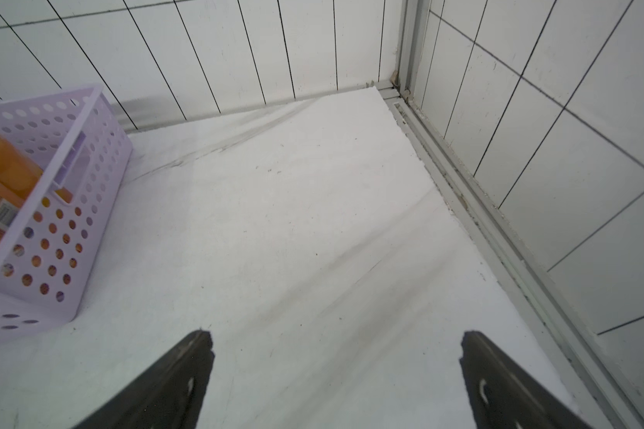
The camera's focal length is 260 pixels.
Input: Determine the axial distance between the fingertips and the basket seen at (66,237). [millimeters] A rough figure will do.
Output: 127
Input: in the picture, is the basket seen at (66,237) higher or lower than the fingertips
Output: higher
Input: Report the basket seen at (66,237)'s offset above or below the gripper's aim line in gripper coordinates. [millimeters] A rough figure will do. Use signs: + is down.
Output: 45
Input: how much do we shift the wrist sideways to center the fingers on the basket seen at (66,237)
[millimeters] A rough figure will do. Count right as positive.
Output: -241
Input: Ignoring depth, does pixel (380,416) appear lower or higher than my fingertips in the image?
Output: lower
